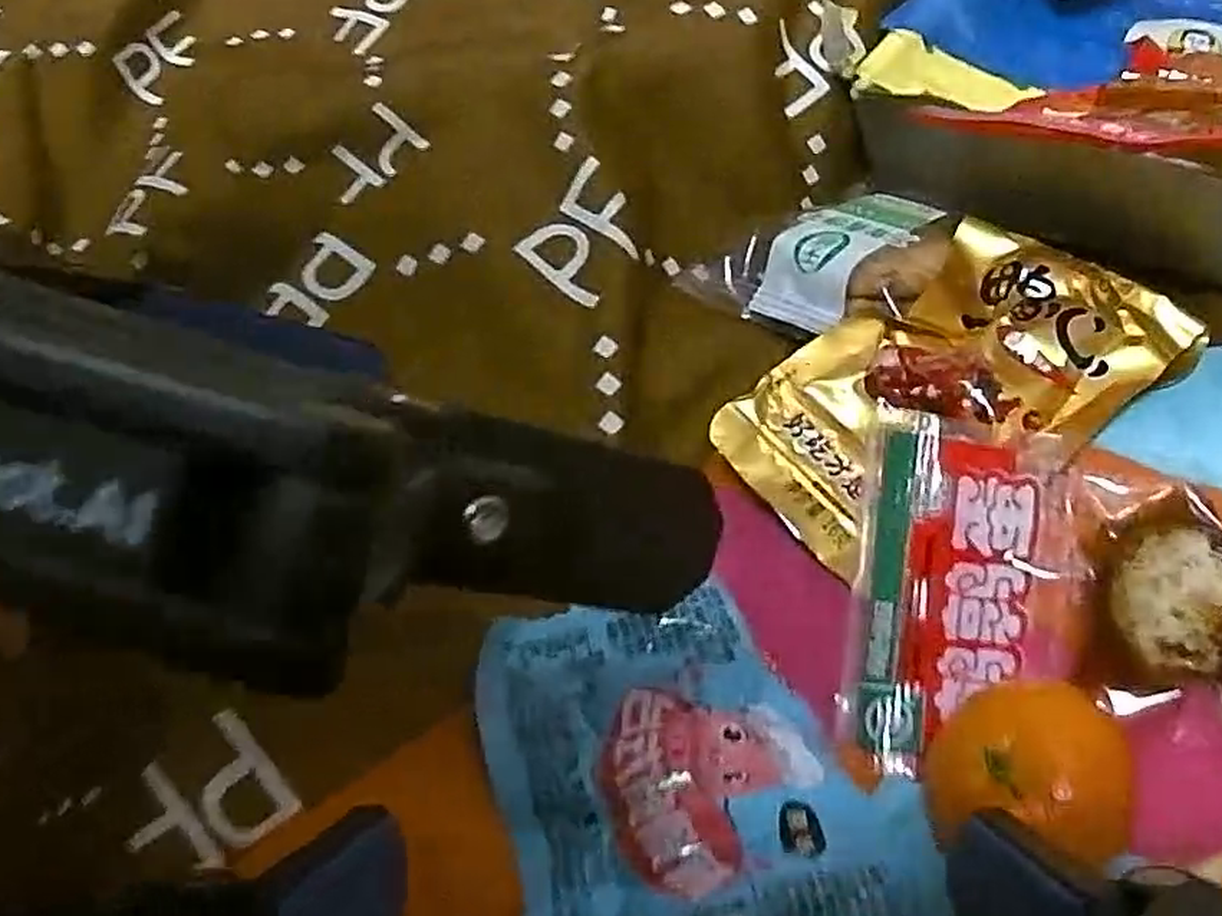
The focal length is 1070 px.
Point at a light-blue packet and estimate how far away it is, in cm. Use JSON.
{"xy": [705, 869], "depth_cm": 16.8}
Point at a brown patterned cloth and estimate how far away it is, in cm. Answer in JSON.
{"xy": [434, 52], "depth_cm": 29.1}
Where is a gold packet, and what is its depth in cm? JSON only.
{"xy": [1024, 336], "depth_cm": 21.6}
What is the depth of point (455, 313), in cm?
24.0
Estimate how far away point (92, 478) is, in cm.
6.1
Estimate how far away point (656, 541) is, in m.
0.124
